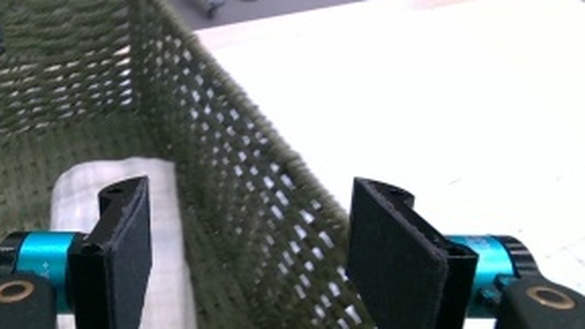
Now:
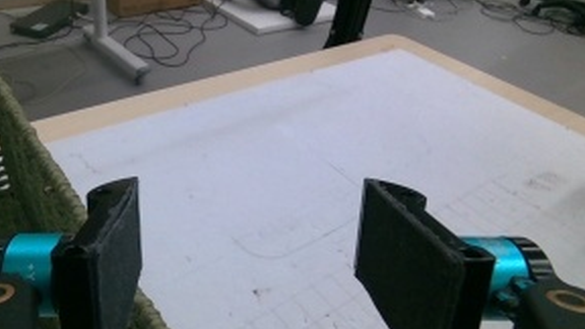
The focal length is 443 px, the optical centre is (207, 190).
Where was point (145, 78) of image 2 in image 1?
[217, 11]
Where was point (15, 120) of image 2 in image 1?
[173, 27]
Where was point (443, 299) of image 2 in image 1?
on the gripper
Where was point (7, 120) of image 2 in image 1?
[155, 28]
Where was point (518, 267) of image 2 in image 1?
on the gripper
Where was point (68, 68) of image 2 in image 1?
out of view
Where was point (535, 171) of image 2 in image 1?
out of view
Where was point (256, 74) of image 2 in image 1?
[369, 8]
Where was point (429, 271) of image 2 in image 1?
on the gripper
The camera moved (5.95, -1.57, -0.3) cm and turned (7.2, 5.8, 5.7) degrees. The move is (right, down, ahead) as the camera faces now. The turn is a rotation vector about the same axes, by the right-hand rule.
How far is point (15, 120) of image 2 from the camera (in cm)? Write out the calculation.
Match in image 1: (173, 27)
Lens distortion: small
Without the rotation = (173, 27) rotated by (-7.2, -5.8, -5.7) degrees = (116, 92)
Shift in x = 116 - 15 = 101 px
Pixels from centre = 116 - 207 = -91 px
Depth = (focal length * move right - pixels from centre * move ahead) / shift = (443 * 5.95 - (-91) * (-0.3)) / 101 = (2635.85 - 27.3) / 101 = 2608.55 / 101 = 25.8 cm
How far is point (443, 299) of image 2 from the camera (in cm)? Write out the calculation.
Match in image 1: it moves with the camera, so can't triangulate
Estimated depth ~ 7.2 cm
